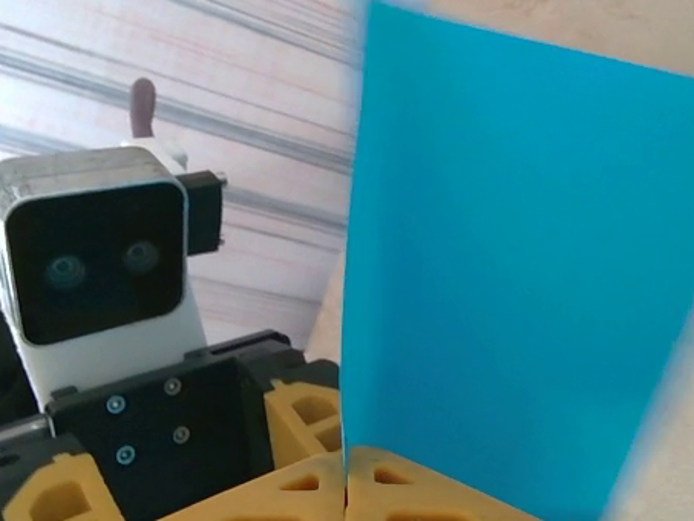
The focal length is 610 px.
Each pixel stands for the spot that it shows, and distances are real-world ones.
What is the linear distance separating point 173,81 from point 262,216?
170 millimetres

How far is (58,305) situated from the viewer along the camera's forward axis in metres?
0.14

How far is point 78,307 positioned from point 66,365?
19mm

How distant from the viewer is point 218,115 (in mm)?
622

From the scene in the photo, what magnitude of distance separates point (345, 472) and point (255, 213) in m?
0.61

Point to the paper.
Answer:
[533,281]

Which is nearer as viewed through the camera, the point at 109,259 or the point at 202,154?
the point at 109,259

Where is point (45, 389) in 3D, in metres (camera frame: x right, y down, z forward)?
(-0.078, 0.034, 0.156)

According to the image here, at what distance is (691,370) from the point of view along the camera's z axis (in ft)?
0.83

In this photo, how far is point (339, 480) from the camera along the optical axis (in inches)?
3.13

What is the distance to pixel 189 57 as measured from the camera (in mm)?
593

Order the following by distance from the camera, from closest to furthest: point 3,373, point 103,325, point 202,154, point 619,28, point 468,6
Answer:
1. point 103,325
2. point 3,373
3. point 619,28
4. point 468,6
5. point 202,154

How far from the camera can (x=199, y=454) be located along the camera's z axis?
172 mm

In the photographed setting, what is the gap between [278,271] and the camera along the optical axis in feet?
2.33

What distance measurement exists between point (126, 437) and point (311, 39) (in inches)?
20.78

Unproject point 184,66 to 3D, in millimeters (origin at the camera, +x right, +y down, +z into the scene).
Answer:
(-161, -192, 596)

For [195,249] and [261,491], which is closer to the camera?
[261,491]

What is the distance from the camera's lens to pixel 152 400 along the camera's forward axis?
6.31 inches
